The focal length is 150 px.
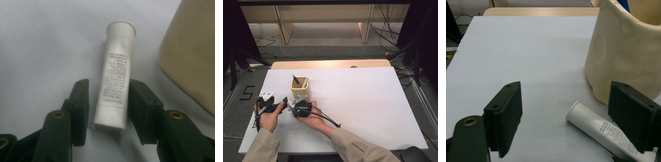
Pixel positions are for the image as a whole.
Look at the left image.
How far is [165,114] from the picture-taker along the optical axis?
6.8 cm

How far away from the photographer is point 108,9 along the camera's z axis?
0.580 feet

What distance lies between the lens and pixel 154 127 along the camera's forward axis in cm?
7.1

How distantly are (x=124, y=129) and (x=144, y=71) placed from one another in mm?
61

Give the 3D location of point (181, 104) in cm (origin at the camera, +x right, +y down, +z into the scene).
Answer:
(5.6, 1.8, 11.7)

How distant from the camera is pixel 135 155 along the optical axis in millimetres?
96

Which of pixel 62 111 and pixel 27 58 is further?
pixel 27 58

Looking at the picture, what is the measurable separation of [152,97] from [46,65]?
9.6 cm

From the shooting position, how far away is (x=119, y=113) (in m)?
0.090

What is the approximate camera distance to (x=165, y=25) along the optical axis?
16.6cm

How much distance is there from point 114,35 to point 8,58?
0.100 m

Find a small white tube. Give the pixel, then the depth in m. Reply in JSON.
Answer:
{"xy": [115, 75], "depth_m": 0.102}

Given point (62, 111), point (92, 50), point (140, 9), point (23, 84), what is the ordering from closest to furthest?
point (62, 111)
point (23, 84)
point (92, 50)
point (140, 9)

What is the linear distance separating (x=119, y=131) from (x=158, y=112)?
3.3 centimetres

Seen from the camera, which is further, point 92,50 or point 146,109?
point 92,50

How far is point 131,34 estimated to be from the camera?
12.3 cm

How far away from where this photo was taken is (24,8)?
169 mm

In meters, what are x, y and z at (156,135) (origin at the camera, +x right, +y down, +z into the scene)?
(0.023, 0.026, 0.072)
